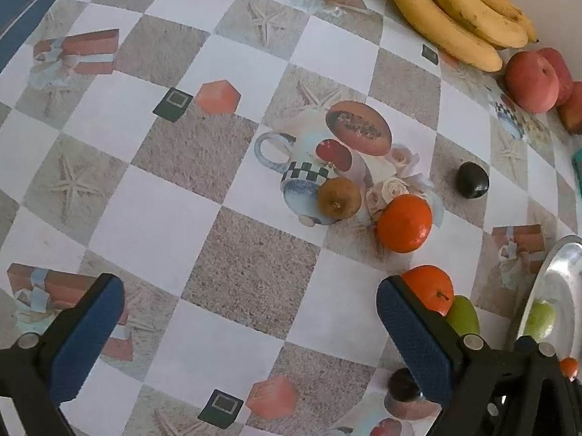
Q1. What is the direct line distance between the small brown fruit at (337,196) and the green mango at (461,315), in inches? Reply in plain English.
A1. A string stretched from the small brown fruit at (337,196) to the green mango at (461,315) would measure 4.6 inches.

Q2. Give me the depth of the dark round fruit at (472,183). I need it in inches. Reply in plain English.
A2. Relative to the camera, the dark round fruit at (472,183) sits at a depth of 7.2 inches.

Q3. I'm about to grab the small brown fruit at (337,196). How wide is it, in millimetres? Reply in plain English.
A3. A grasp on the small brown fruit at (337,196) requires a jaw opening of about 26 millimetres.

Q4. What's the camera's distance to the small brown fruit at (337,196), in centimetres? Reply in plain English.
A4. The camera is separated from the small brown fruit at (337,196) by 17.0 centimetres.

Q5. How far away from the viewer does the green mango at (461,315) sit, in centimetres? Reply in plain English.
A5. Along the camera's viewing axis, the green mango at (461,315) is 14.6 centimetres out.

